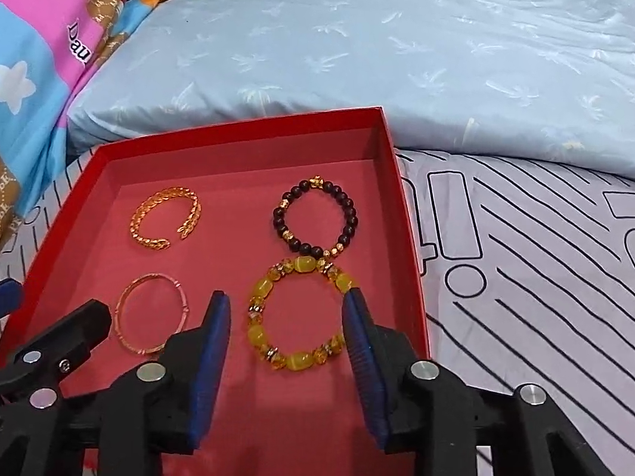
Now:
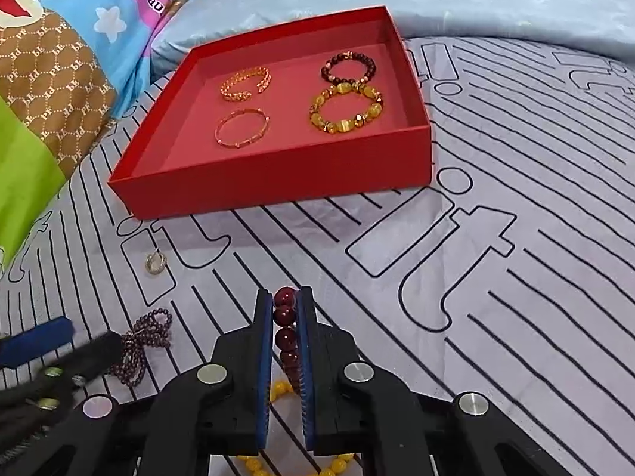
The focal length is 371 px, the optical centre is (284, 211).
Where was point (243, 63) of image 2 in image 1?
[169, 172]
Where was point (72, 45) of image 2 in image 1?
out of view
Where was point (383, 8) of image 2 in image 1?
[377, 111]
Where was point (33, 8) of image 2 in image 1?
out of view
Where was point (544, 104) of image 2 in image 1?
[595, 312]
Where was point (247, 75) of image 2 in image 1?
[170, 196]
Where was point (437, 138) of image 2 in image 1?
hidden
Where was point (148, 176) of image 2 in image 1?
hidden
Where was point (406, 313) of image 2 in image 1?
out of view
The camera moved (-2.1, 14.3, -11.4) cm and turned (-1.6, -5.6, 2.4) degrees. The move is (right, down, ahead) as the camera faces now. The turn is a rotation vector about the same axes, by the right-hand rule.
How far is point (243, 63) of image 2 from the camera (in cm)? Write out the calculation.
Match in image 1: (169, 172)
Lens distortion: too large to triangulate
Depth ≈ 42.7 cm
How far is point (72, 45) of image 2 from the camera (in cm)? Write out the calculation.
Match in image 1: out of view, so can't triangulate
Depth ≈ 40.5 cm
